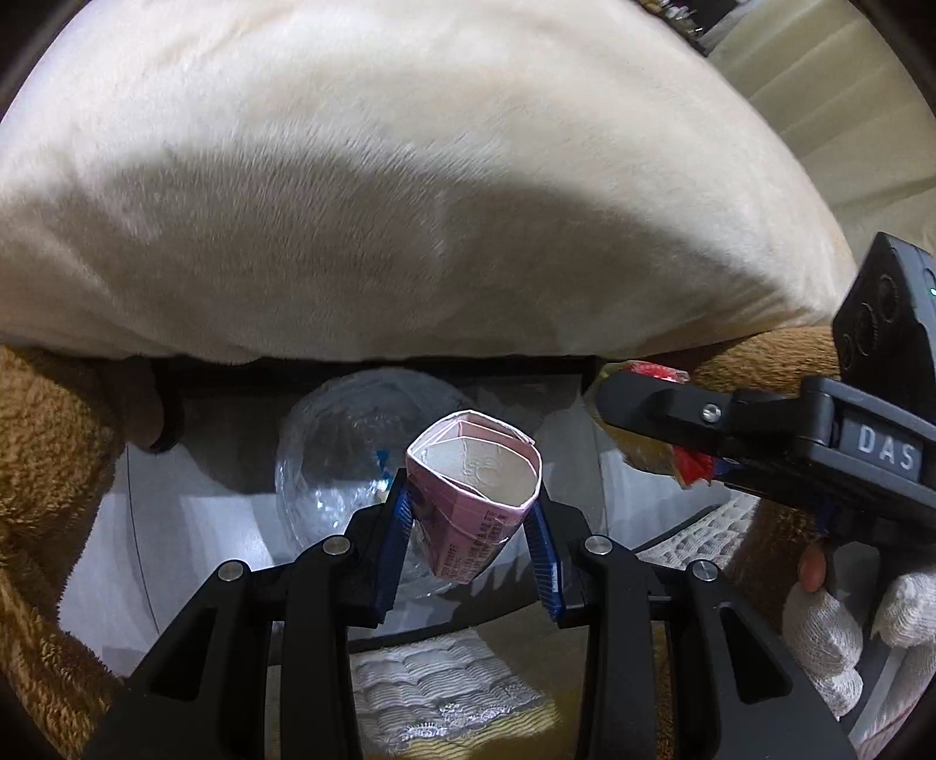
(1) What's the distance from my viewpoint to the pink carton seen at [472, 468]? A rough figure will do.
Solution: 9cm
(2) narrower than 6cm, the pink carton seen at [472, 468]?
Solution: yes
